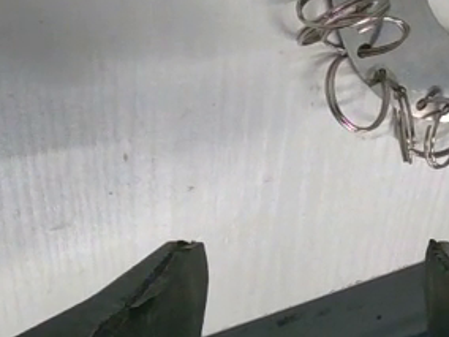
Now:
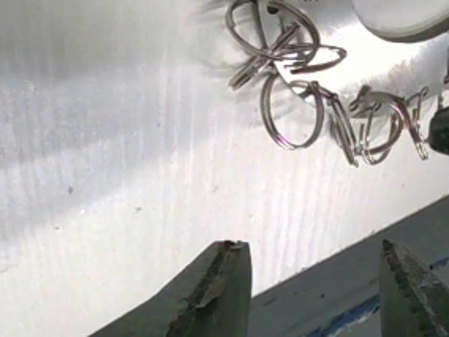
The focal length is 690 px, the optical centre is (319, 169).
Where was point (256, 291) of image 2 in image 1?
[308, 297]
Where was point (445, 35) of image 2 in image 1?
out of view
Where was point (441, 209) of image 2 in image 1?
out of view
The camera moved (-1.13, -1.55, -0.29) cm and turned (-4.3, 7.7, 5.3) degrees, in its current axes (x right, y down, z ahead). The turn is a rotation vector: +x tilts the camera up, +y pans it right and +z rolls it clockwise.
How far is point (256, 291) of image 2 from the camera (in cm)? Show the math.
Match in image 1: (308, 297)
Lens distortion: small
Without the rotation = (308, 297) rotated by (4.3, -7.7, -5.3) degrees = (225, 250)
Shift in y = 250 - 291 = -41 px
Pixels from centre = 250 - 169 = 81 px
Depth = (focal length * move down - pixels from centre * move ahead) / shift = (690 * (-1.55) - 81 * (-0.29)) / (-41) = (-1069.5 - (-23.49)) / (-41) = -1046.01 / (-41) = 25.5 cm
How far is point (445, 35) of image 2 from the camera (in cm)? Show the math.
Match in image 1: out of view, so can't triangulate
Estimated depth: about 23.3 cm
